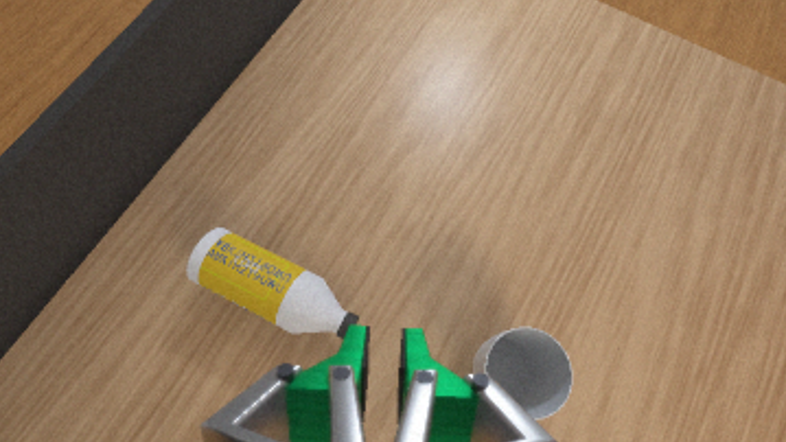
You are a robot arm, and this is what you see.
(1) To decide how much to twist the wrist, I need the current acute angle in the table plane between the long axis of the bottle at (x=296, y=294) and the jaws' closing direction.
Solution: 23°
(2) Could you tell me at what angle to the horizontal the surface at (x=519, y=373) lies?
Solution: 1°
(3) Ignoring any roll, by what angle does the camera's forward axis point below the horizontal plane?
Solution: 72°
